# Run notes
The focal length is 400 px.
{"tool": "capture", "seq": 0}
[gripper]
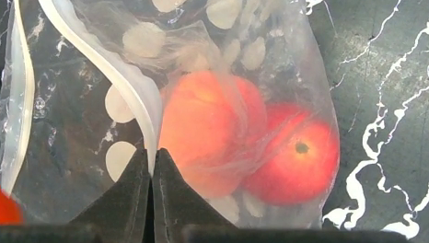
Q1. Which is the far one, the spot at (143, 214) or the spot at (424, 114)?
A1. The spot at (424, 114)

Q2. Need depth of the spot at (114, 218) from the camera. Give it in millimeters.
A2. About 82 mm

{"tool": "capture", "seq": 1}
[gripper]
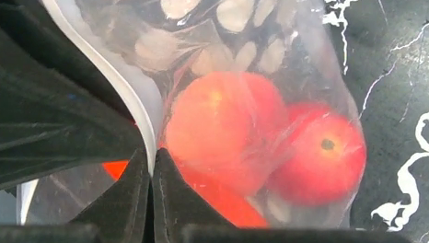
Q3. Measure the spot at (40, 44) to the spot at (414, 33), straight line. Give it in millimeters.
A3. About 291 mm

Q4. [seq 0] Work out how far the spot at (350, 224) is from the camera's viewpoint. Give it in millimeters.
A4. About 352 mm

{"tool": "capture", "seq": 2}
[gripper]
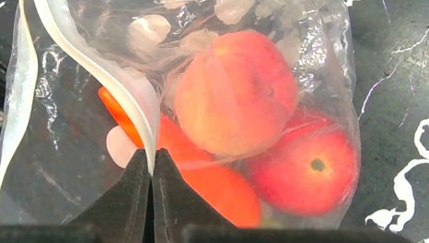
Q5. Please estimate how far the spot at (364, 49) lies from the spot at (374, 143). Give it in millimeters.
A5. About 74 mm

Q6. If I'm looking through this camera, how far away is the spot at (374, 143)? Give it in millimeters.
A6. About 331 mm

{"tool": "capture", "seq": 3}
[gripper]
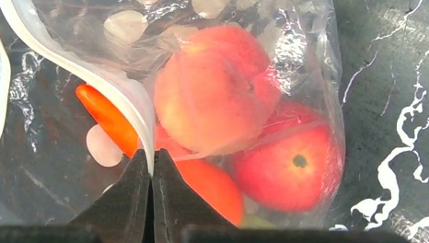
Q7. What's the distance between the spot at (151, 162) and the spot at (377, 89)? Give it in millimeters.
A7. About 241 mm

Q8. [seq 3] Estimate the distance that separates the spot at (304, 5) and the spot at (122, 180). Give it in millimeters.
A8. About 255 mm

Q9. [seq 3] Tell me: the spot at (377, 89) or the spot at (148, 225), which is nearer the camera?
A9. The spot at (148, 225)

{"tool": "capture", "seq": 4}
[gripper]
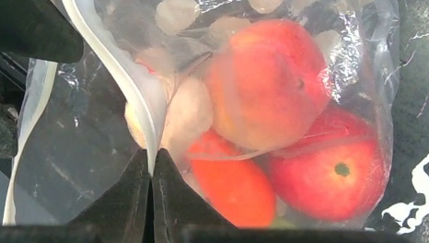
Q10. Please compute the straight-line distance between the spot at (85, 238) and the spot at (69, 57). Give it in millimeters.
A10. About 169 mm

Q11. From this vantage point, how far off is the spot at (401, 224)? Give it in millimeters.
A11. About 323 mm

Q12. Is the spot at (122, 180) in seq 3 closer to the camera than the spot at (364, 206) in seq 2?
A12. Yes

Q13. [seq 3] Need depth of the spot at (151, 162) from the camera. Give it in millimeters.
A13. About 126 mm

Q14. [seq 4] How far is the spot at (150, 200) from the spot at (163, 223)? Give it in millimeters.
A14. About 19 mm

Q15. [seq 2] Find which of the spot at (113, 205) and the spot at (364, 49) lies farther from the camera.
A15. The spot at (364, 49)

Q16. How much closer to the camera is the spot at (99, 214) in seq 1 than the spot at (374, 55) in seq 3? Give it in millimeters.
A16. 231 mm

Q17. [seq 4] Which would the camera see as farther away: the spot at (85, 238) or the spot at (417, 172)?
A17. The spot at (417, 172)

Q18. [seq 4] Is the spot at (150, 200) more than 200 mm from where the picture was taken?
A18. No

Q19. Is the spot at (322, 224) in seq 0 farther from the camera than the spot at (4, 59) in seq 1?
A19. Yes

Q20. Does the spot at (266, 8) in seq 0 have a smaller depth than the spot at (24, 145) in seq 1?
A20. No

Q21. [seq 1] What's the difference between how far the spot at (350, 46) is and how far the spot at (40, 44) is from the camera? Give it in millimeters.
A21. About 207 mm

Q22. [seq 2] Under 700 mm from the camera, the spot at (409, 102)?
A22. Yes

